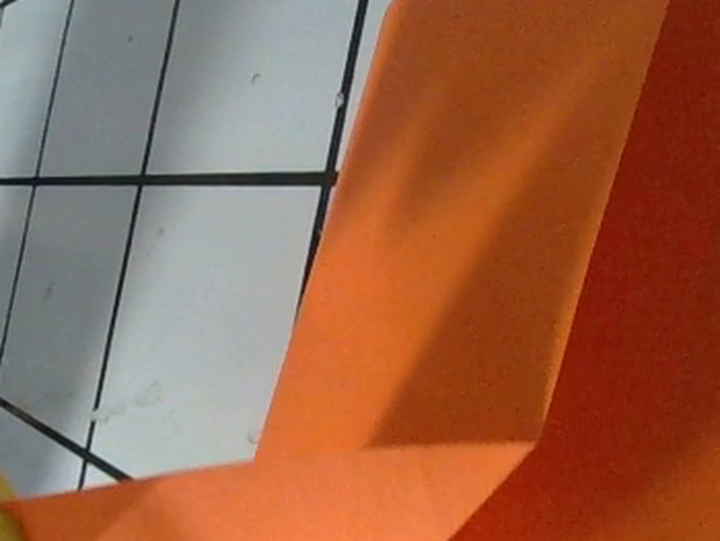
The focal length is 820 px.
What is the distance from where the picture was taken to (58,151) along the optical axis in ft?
1.12

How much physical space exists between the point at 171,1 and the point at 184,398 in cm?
14.5

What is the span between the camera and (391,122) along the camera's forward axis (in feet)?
0.59

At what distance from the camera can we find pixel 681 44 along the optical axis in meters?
0.15

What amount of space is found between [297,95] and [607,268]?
0.356 ft

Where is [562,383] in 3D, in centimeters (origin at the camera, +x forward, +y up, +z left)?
(15.4, -2.1, -3.7)

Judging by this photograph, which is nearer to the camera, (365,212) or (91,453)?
(365,212)

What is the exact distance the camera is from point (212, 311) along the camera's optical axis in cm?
23.8

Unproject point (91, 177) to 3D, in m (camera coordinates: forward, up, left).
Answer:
(0.314, 0.037, 0.106)

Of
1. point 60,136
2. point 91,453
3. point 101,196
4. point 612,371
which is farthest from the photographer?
point 60,136

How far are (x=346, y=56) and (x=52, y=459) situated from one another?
18.9cm

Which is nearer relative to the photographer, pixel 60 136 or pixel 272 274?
pixel 272 274

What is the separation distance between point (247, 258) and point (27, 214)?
174 millimetres

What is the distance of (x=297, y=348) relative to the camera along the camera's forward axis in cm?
19.7

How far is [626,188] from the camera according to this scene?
15.3 cm

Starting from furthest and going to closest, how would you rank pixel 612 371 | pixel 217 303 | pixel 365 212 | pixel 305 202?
pixel 217 303, pixel 305 202, pixel 365 212, pixel 612 371

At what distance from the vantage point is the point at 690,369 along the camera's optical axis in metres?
0.14

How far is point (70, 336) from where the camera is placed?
0.993 feet

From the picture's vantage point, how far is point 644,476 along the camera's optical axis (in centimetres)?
14.0

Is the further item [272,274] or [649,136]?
[272,274]

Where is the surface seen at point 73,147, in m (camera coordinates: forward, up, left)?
(0.332, 0.052, 0.120)

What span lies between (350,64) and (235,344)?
81 mm

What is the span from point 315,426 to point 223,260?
0.07 m
